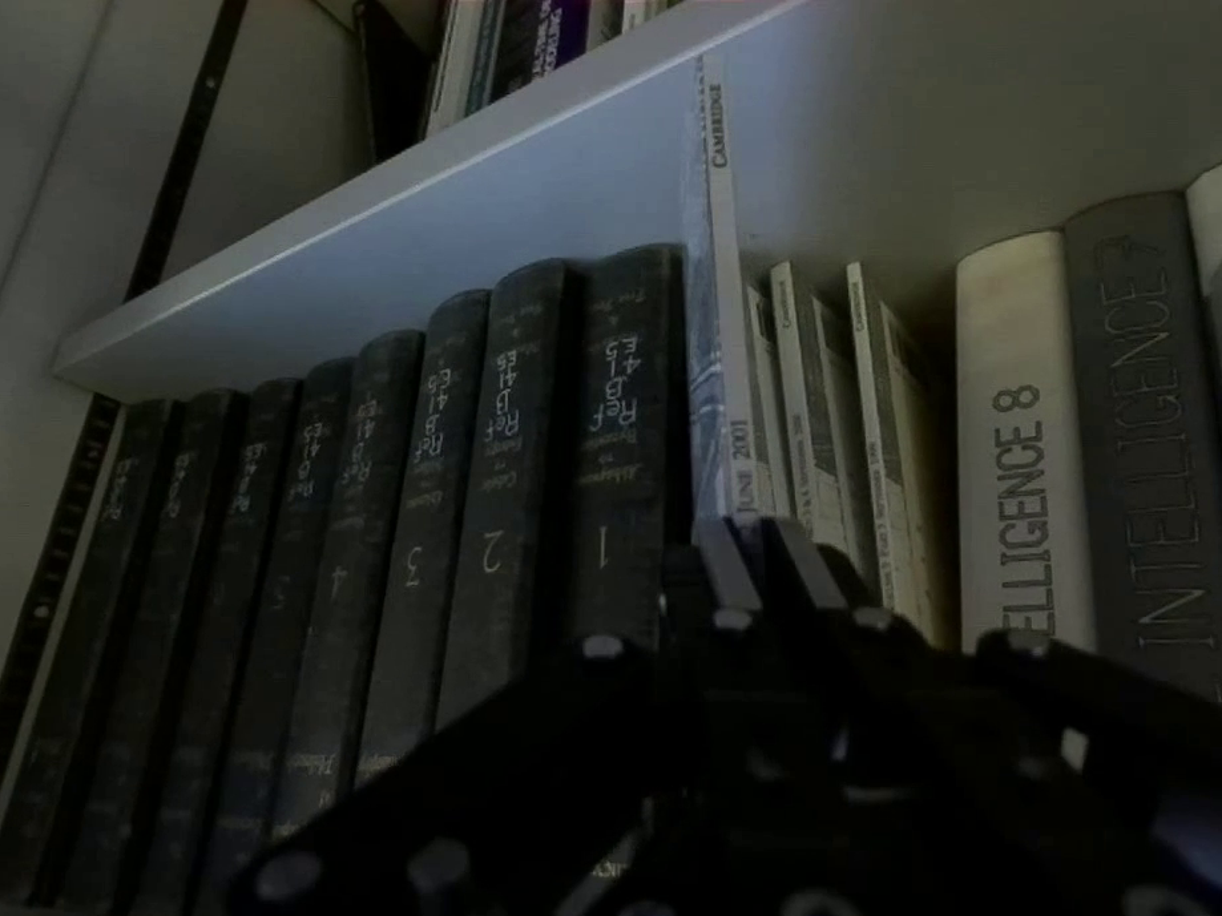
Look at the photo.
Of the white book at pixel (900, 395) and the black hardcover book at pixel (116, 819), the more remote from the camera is the black hardcover book.
